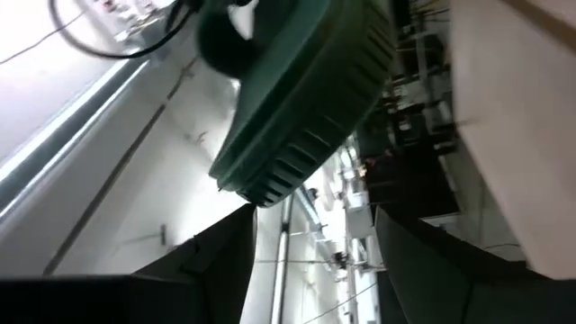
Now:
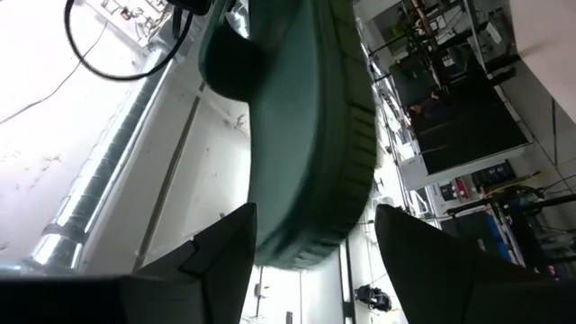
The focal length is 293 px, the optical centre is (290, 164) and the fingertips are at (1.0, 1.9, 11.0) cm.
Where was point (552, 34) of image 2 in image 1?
[483, 114]
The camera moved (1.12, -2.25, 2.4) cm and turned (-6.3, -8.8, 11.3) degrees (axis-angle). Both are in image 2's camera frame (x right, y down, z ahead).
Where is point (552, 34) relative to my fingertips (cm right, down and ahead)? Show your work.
Match in image 1: (483, 114)
Lens distortion: small, but there's too little parallax to triangulate reliably
Depth: about 22.3 cm
Right of the camera: about 20.2 cm
Down from the camera: about -10.1 cm
From the fingertips = (right, down, depth) - fingertips = (20.2, -10.1, 22.3) - (1.0, 1.9, 11.0) = (19.2, -12.0, 11.3) cm
Would the fingertips close on that exact spot? no
